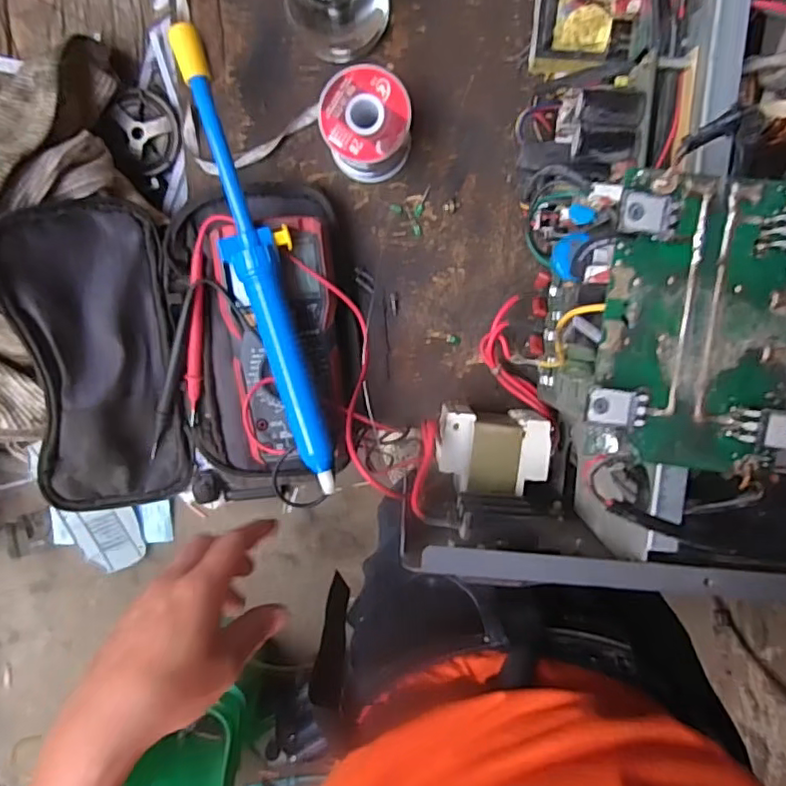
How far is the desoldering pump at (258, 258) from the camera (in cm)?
42.3
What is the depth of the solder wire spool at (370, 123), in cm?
44.3
